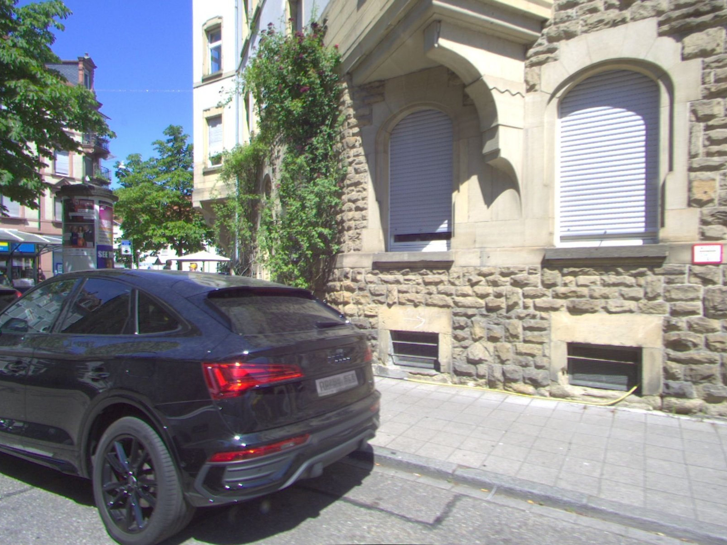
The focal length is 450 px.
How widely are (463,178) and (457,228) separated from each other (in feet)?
2.14

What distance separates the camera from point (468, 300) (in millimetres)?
5919

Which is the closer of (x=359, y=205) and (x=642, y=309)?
(x=642, y=309)

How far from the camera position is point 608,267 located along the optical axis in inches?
198

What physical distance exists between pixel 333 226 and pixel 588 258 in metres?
3.93

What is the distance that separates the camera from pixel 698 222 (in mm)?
4608

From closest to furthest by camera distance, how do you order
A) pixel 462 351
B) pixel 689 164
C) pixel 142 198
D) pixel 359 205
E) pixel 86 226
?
pixel 689 164 < pixel 462 351 < pixel 359 205 < pixel 86 226 < pixel 142 198

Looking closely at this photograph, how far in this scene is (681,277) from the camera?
15.2 feet

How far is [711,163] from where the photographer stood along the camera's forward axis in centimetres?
454

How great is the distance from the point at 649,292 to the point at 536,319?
1248 millimetres

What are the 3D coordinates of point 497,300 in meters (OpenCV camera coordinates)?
(1.73, 0.35, 5.70)

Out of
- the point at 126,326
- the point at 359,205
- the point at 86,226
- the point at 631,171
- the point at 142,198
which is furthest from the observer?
the point at 142,198

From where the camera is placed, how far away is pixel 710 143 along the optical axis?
4.55 m

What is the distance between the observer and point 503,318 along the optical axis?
5662mm

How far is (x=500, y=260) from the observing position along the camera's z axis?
570cm

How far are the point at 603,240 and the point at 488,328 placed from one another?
174cm

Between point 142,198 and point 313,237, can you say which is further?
point 142,198

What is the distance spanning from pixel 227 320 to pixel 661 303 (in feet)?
14.9

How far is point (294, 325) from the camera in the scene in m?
3.00

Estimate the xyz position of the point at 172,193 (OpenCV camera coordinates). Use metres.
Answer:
(-10.25, -4.10, 24.56)

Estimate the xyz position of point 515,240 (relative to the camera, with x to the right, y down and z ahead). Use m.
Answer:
(1.95, -0.39, 5.66)

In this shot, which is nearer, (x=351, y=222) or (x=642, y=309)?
(x=642, y=309)

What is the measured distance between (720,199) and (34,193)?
514 inches
